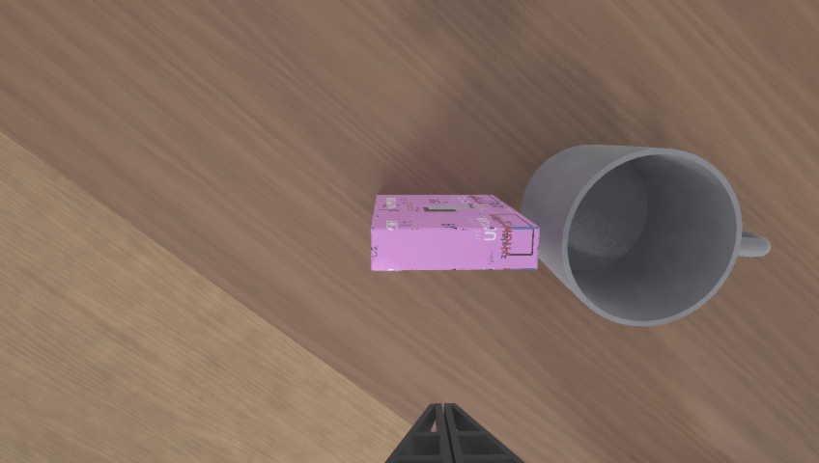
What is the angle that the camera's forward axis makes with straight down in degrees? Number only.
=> 12
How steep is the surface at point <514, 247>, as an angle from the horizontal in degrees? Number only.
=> 0
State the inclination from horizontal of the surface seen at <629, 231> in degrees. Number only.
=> 0
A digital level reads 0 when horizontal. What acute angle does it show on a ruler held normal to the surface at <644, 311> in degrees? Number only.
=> 1
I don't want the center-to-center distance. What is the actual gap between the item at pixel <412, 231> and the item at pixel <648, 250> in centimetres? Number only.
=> 1.7
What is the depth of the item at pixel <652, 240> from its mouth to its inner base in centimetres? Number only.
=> 8.3
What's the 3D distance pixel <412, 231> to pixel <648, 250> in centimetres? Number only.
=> 17.7
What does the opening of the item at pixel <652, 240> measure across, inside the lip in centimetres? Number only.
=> 8.4
